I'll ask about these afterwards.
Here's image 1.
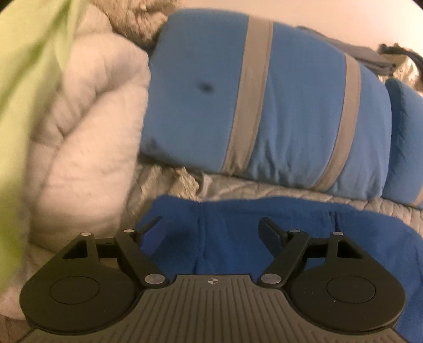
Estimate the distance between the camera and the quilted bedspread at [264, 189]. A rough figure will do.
0.36 m.
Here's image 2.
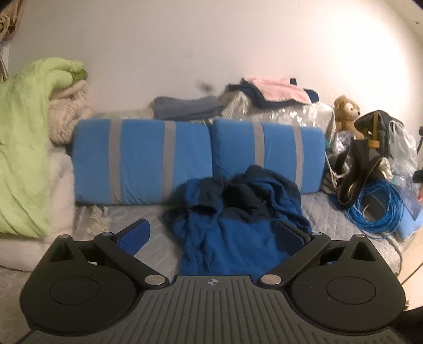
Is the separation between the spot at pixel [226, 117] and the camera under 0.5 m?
No.
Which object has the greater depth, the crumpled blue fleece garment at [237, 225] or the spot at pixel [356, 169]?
The spot at pixel [356, 169].
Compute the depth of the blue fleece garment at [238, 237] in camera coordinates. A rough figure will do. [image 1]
0.21 m.
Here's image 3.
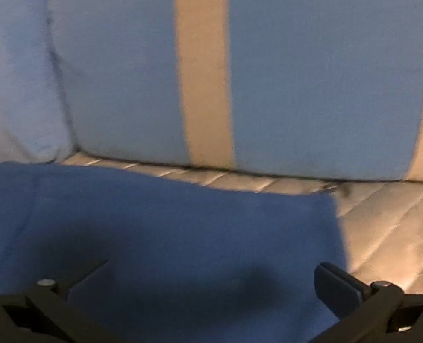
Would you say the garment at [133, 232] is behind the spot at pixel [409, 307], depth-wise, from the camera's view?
Yes.
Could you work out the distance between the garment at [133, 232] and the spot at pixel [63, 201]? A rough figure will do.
0.08 m.
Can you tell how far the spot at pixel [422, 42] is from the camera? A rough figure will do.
0.21 m.
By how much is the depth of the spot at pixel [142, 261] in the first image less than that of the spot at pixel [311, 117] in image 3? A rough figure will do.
0.20 m.
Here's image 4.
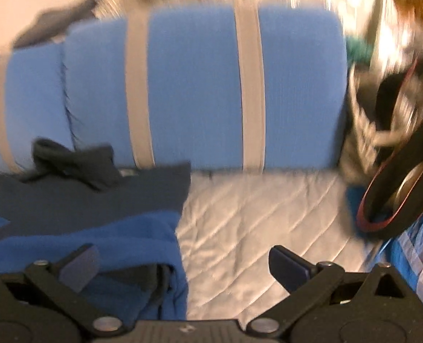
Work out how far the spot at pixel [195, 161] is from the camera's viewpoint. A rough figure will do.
0.54 m.
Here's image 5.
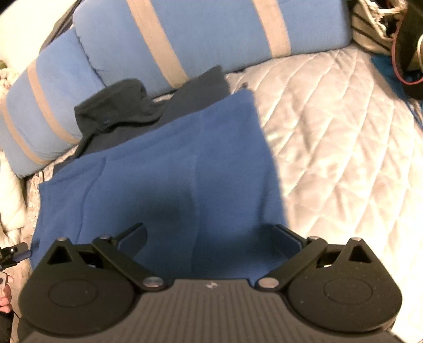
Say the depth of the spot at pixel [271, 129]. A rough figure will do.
0.27 m.
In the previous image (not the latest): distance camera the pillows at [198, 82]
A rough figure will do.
0.47 m.
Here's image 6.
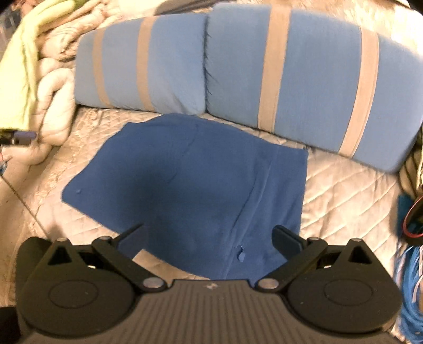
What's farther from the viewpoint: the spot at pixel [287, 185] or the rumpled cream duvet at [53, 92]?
The rumpled cream duvet at [53, 92].
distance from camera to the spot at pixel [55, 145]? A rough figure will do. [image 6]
0.65 m.
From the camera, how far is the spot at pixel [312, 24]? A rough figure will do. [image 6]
0.29 m.
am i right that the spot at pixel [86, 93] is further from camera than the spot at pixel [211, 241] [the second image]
Yes.
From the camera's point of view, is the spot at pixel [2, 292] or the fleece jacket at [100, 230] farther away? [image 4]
The fleece jacket at [100, 230].
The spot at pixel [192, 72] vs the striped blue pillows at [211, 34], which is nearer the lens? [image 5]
The striped blue pillows at [211, 34].
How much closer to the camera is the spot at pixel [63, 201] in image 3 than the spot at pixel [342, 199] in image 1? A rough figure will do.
0.11 m.
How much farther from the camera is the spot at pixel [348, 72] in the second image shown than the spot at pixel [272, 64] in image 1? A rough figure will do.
0.73 m.
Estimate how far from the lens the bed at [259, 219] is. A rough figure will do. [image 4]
0.44 m.
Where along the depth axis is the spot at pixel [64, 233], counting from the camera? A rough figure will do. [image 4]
0.41 m.
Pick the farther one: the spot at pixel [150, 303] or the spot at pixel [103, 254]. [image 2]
The spot at pixel [103, 254].
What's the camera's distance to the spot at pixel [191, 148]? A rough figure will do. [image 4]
0.52 m.
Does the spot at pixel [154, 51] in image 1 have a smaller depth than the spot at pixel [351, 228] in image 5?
No.
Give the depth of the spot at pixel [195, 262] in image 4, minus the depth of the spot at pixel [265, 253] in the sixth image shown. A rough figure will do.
0.06 m.
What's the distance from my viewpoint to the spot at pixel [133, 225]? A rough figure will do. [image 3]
0.24 m.
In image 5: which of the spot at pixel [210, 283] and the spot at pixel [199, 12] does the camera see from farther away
The spot at pixel [199, 12].
